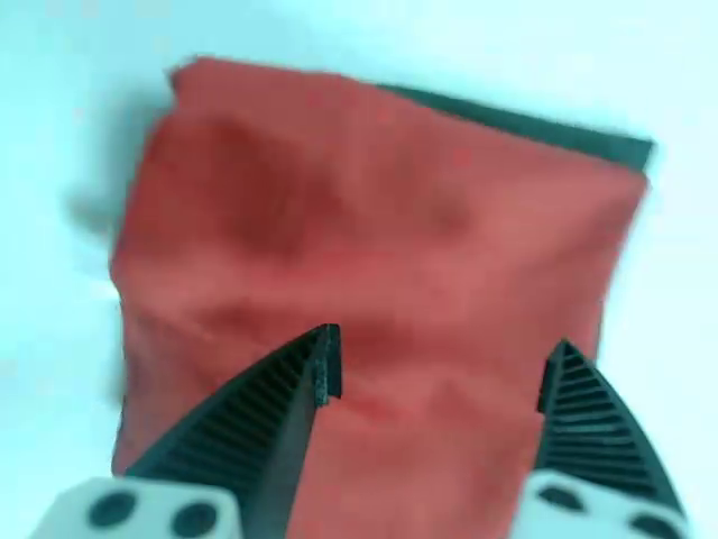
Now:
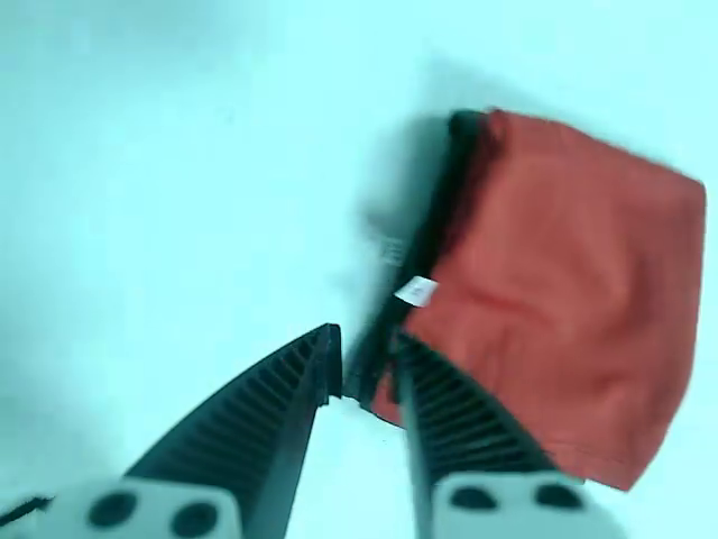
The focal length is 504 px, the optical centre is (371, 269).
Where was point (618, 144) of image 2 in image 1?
[500, 93]
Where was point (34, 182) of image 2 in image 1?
out of view
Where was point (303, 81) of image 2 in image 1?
out of view
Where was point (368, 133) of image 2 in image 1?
[85, 130]
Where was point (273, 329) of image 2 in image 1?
[22, 423]
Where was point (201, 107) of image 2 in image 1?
out of view
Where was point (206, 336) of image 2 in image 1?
out of view
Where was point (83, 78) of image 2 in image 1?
out of view
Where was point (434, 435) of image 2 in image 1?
on the gripper
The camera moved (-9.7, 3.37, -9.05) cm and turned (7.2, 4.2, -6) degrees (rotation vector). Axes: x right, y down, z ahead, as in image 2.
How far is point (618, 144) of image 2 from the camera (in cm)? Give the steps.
Same point in image 1: (500, 93)
Lens distortion: small
Corrected for the turn = (500, 93) rotated by (-7.2, -4.2, 6) degrees = (471, 175)
Parallax in x = 471 - 618 = -147 px
Pixels from centre = 471 - 371 = 100 px
Depth = (focal length · move right - pixels from centre · move ahead) / parallax = (504 · (-9.7) - 100 · (-9.05)) / (-147) = (-4888.8 - (-905)) / (-147) = -3983.8 / (-147) = 27.1 cm
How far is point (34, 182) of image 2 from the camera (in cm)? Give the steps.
Same point in image 1: out of view, so can't triangulate
Depth by eye ≈ 22.7 cm
